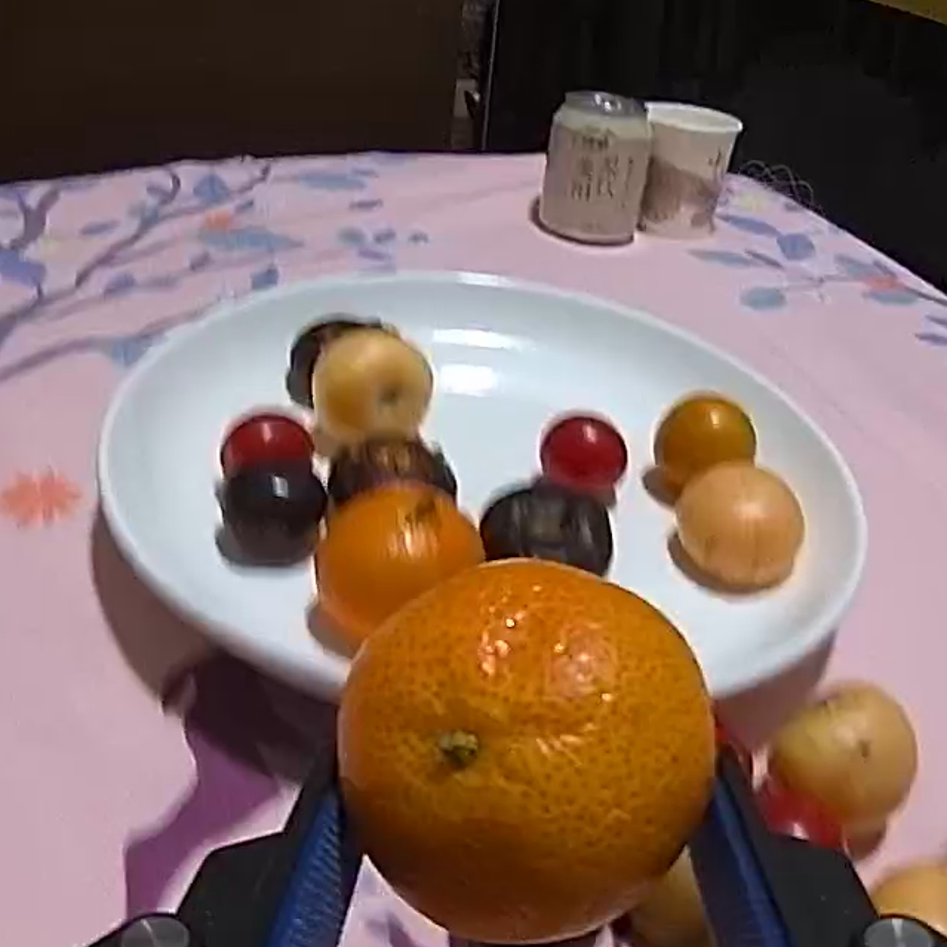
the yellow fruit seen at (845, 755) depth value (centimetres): 21.1
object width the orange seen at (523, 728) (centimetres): 4.4
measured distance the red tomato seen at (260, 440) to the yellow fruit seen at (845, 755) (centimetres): 19.6
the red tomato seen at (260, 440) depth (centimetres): 27.9
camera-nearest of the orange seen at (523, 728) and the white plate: orange
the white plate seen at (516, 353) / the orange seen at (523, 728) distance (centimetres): 31.3
